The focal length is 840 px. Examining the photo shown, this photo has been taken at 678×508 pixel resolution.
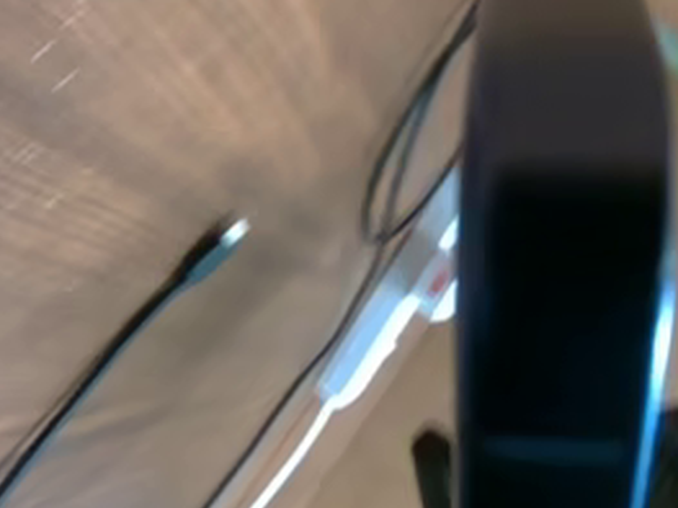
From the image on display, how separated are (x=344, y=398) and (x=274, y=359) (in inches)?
6.49

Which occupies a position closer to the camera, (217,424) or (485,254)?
(485,254)

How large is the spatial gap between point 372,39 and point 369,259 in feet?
0.781

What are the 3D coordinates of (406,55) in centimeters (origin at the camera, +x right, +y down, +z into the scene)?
(3.2, -9.2, 39.0)

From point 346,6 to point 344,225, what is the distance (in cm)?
17.3

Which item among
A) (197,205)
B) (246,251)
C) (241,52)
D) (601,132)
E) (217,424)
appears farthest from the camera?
(217,424)

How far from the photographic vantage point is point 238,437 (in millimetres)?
542

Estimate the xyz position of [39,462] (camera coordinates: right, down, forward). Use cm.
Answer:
(-10.6, 7.6, 32.5)

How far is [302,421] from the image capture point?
682 millimetres

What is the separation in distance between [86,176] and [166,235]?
0.203ft

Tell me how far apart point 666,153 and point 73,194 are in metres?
0.217

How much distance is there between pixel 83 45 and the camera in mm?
210

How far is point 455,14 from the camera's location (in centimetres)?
41.6

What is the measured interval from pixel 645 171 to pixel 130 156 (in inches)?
8.82

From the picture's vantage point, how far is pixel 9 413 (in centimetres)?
28.6

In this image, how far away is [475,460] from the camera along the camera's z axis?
0.051 metres

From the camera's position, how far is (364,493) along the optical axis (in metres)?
1.022

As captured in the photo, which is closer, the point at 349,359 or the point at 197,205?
the point at 197,205

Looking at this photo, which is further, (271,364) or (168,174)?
(271,364)

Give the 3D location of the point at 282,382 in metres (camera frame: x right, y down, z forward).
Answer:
(-0.034, 0.084, 0.557)

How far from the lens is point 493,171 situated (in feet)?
0.150

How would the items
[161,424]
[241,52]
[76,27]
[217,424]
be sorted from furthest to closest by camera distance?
1. [217,424]
2. [161,424]
3. [241,52]
4. [76,27]

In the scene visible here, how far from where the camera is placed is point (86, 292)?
28.0 cm
